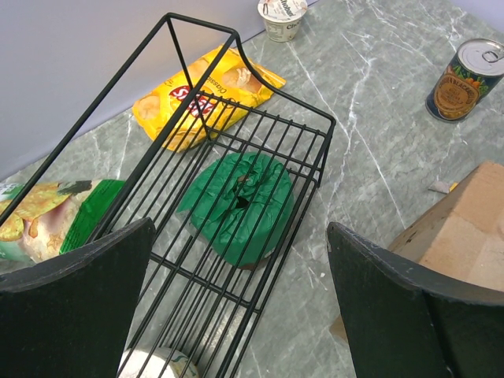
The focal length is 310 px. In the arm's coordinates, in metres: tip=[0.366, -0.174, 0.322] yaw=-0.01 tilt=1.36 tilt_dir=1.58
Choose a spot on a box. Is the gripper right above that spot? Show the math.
Box: at (455, 239)
Spot straight below the gripper: (256, 286)
Offset right in the picture ≈ 0.151 m
Offset up in the picture ≈ 0.022 m
Picture right, in the arm's axes = (cos(yaw), sin(yaw)) = (cos(-0.01), sin(-0.01)) = (1.000, -0.010)
Picture up, in the arm's axes = (-sin(yaw), cos(yaw)) = (0.010, 1.000)
Move = offset right · picture right + offset up · picture up = 0.151 · (1.000, -0.010) + 0.022 · (0.010, 1.000) = (0.151, 0.020) m
Target = tip + move = (0.366, -0.174) + (0.151, 0.020) = (0.517, -0.154) m
Distance to move = √(0.151² + 0.020²) = 0.152 m
Lined up (within 0.02 m)? 0.152 ≥ 0.02, so no
